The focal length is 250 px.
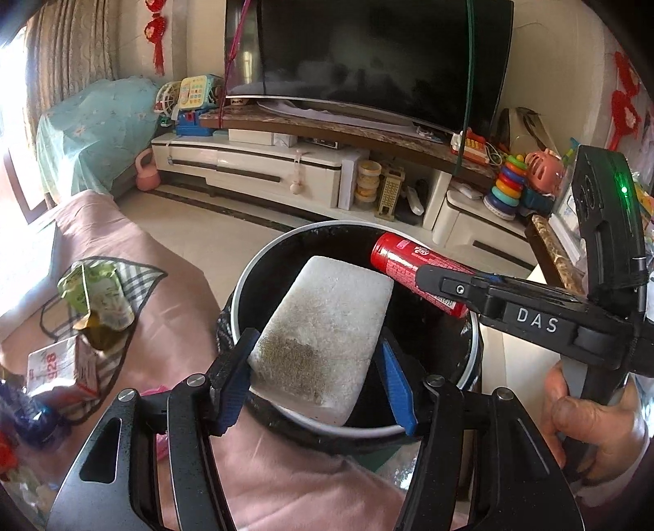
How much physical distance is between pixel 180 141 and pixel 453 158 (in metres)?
1.273

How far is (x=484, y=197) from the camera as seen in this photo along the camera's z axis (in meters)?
0.762

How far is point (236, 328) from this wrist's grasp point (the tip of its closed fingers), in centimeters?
6.6

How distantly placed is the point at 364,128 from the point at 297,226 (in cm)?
50.3

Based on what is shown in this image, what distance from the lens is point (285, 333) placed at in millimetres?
103

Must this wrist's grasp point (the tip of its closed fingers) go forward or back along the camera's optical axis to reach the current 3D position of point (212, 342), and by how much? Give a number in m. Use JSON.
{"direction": "forward", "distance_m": 0.057}

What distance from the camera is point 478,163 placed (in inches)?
27.91

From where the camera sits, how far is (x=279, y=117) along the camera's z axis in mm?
883

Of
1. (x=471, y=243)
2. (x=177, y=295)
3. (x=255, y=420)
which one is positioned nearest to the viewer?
(x=255, y=420)

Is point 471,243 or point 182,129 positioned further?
point 182,129

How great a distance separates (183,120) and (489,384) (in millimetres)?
1739

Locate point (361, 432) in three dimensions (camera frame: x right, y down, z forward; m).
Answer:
(0.028, 0.096, 0.124)

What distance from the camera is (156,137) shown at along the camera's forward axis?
3.817 feet

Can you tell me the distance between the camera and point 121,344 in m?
0.164

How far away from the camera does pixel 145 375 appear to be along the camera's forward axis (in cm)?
15.1

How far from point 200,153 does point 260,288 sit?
1.152m

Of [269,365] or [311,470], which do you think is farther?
[311,470]

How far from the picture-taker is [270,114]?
922 mm

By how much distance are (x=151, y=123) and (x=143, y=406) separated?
164.7 centimetres

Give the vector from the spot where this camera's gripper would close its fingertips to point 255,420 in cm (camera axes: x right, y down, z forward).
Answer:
(-3.8, 6.4, 0.9)

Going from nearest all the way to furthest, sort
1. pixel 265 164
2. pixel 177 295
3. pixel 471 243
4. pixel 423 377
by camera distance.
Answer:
1. pixel 423 377
2. pixel 177 295
3. pixel 471 243
4. pixel 265 164

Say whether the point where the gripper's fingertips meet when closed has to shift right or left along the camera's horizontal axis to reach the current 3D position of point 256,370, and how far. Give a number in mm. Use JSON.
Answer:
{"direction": "left", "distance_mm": 22}

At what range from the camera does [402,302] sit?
25.7 centimetres

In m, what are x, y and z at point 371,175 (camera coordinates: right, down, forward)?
(0.215, -0.352, 0.887)

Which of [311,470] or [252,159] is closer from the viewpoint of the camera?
[311,470]

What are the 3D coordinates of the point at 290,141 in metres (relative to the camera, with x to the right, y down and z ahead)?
(-0.100, -0.529, 0.951)

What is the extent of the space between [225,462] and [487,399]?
0.149 meters
